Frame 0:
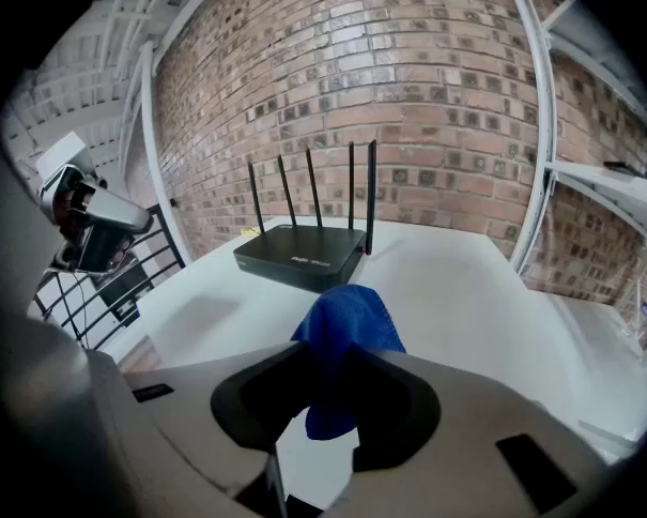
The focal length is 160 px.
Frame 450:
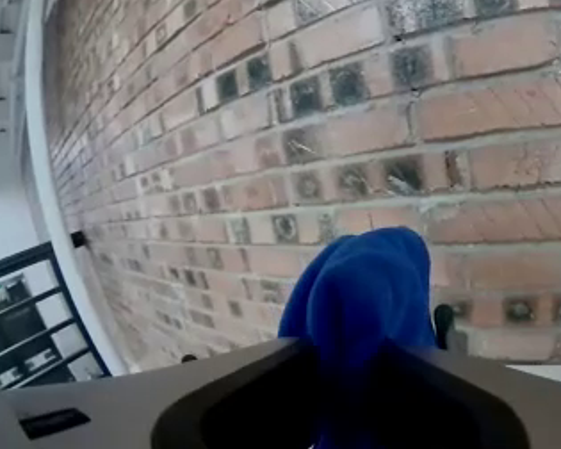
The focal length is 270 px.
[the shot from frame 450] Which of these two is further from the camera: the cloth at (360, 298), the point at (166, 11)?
Probably the point at (166, 11).
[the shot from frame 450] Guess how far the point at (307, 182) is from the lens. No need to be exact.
0.38m or so.
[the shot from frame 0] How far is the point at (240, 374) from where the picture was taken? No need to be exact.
0.06m or so.
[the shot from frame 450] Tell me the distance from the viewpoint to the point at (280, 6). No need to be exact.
Its depth is about 0.32m.
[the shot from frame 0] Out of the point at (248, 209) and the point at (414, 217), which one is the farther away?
I think the point at (248, 209).
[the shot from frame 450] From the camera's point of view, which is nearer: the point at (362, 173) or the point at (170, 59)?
The point at (362, 173).
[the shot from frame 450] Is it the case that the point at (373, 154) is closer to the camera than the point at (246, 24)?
Yes.
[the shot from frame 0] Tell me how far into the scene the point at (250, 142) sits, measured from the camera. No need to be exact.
0.60m, roughly.
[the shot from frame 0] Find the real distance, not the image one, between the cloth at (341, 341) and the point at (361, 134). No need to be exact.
Just about 0.56m.
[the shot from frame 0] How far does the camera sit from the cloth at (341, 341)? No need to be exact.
Roughly 0.09m.
